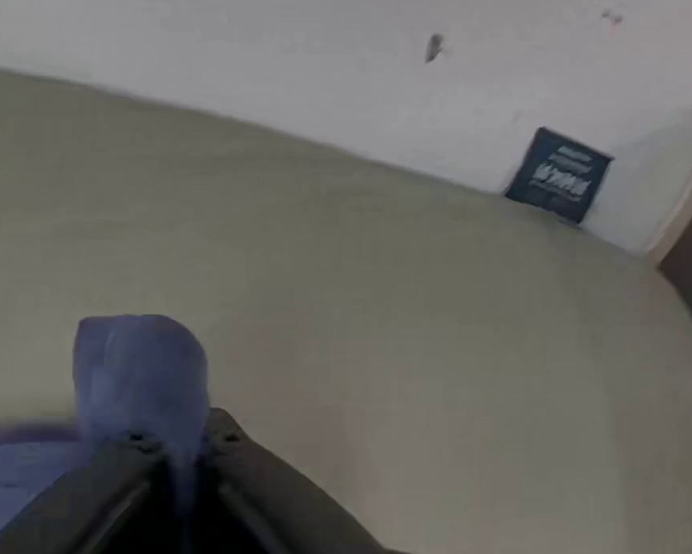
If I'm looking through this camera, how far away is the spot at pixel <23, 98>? I'd say 21.0 in.
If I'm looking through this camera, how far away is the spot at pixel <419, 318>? I'd say 18.6 in.
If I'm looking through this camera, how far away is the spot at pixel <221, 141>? I'd say 23.6 in.
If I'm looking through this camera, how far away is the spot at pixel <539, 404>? I'd say 17.4 in.
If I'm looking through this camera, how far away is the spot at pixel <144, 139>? I'd say 21.4 in.
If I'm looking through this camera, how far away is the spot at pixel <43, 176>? I'd say 16.8 in.
